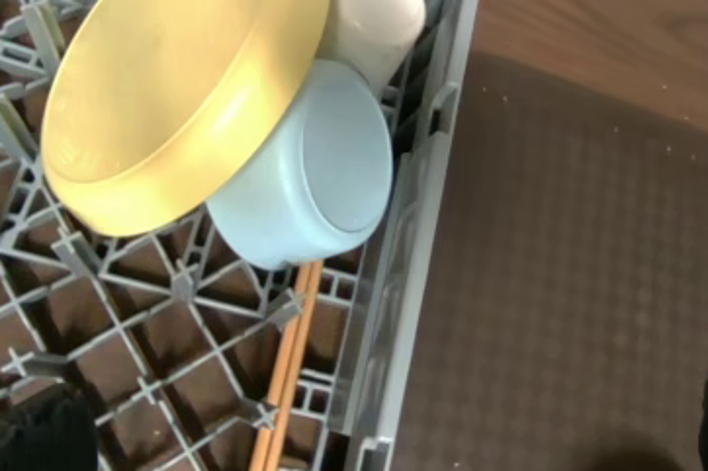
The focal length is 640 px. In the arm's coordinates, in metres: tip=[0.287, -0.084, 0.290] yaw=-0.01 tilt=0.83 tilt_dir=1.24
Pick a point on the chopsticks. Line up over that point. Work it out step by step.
Chopsticks: pixel (280, 403)
Spot straight below the gripper: (219, 398)
Gap right in the picture ≈ 0.031 m
Gap up in the picture ≈ -0.002 m
Picture right, in the arm's axes = (cos(yaw), sin(yaw)) = (cos(-0.01), sin(-0.01)) = (1.000, -0.010)
Picture up, in the arm's axes = (-sin(yaw), cos(yaw)) = (0.010, 1.000)
Move = gap right × picture right + gap up × picture up = 0.031 × (1.000, -0.010) + (-0.002) × (0.010, 1.000) = (0.031, -0.002) m
New position = tip + move = (0.287, -0.084) + (0.031, -0.002) = (0.318, -0.086) m
Distance to move = √(0.031² + (-0.002)²) = 0.031 m
Lined up already (within 0.02 m)? 0.031 ≥ 0.02, so no
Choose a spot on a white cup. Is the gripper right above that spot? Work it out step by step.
White cup: pixel (376, 10)
Spot straight below the gripper: (219, 398)
Gap right in the picture ≈ 0.056 m
Gap up in the picture ≈ 0.202 m
Picture right, in the arm's axes = (cos(yaw), sin(yaw)) = (cos(-0.01), sin(-0.01)) = (1.000, -0.010)
Picture up, in the arm's axes = (-sin(yaw), cos(yaw)) = (0.010, 1.000)
Move = gap right × picture right + gap up × picture up = 0.056 × (1.000, -0.010) + 0.202 × (0.010, 1.000) = (0.058, 0.201) m
New position = tip + move = (0.287, -0.084) + (0.058, 0.201) = (0.345, 0.117) m
Distance to move = √(0.058² + 0.201²) = 0.209 m
Lined up (within 0.02 m)? 0.209 ≥ 0.02, so no
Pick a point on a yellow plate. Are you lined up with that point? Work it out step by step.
Yellow plate: pixel (182, 59)
Spot straight below the gripper: (219, 398)
Gap right in the picture ≈ -0.038 m
Gap up in the picture ≈ 0.140 m
Picture right, in the arm's axes = (cos(yaw), sin(yaw)) = (cos(-0.01), sin(-0.01)) = (1.000, -0.010)
Picture up, in the arm's axes = (-sin(yaw), cos(yaw)) = (0.010, 1.000)
Move = gap right × picture right + gap up × picture up = -0.038 × (1.000, -0.010) + 0.140 × (0.010, 1.000) = (-0.037, 0.140) m
New position = tip + move = (0.287, -0.084) + (-0.037, 0.140) = (0.250, 0.056) m
Distance to move = √((-0.037)² + 0.140²) = 0.145 m
Lined up (within 0.02 m)? 0.145 ≥ 0.02, so no
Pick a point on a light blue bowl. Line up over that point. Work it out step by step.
Light blue bowl: pixel (317, 178)
Spot straight below the gripper: (219, 398)
Gap right in the picture ≈ 0.029 m
Gap up in the picture ≈ 0.102 m
Picture right, in the arm's axes = (cos(yaw), sin(yaw)) = (cos(-0.01), sin(-0.01)) = (1.000, -0.010)
Picture up, in the arm's axes = (-sin(yaw), cos(yaw)) = (0.010, 1.000)
Move = gap right × picture right + gap up × picture up = 0.029 × (1.000, -0.010) + 0.102 × (0.010, 1.000) = (0.030, 0.102) m
New position = tip + move = (0.287, -0.084) + (0.030, 0.102) = (0.317, 0.018) m
Distance to move = √(0.030² + 0.102²) = 0.106 m
Lined up already (within 0.02 m)? 0.106 ≥ 0.02, so no
